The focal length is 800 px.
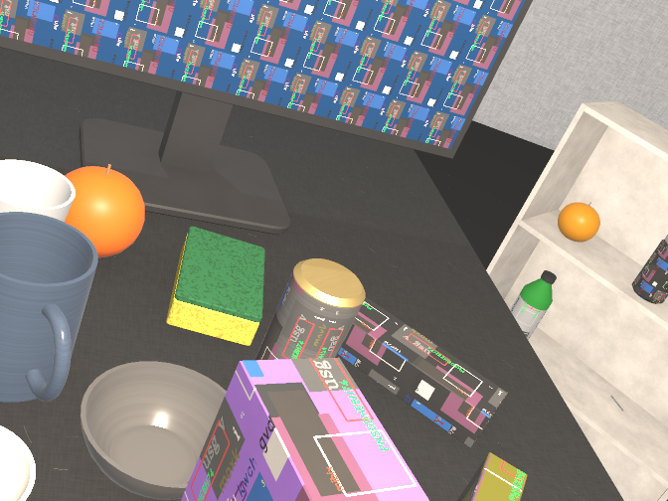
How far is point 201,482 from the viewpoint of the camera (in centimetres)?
42.3

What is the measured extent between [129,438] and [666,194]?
1.353 m

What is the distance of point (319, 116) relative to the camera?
0.872m

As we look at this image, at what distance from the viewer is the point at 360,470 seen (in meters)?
0.361

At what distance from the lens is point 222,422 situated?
407 millimetres

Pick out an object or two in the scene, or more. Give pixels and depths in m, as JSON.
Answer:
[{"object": "sponge", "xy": [218, 287], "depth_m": 0.670}, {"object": "monitor", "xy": [254, 64], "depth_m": 0.816}, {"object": "mug", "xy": [16, 312], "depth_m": 0.491}, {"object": "bowl", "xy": [149, 424], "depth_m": 0.553}]

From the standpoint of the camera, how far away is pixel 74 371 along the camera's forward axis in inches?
22.63

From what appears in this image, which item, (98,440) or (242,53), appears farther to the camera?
(242,53)

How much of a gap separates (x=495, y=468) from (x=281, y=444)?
243 millimetres

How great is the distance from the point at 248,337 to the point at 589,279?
4.045 ft

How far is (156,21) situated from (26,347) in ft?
1.247

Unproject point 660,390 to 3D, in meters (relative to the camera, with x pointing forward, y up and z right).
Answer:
(1.672, -0.291, 0.680)

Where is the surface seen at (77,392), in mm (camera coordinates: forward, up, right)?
(559, -99, -180)

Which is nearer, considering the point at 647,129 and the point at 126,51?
the point at 126,51

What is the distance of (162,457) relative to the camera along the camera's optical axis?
534 millimetres

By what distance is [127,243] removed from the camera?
2.231 ft

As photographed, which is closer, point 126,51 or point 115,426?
point 115,426

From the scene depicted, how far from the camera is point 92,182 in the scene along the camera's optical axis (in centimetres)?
65.7
